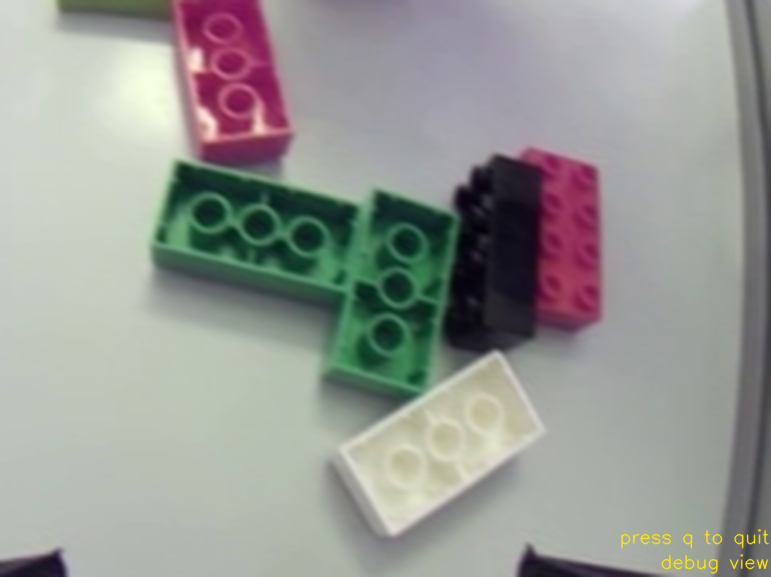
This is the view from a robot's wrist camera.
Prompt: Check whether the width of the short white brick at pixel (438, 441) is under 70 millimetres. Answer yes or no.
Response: yes

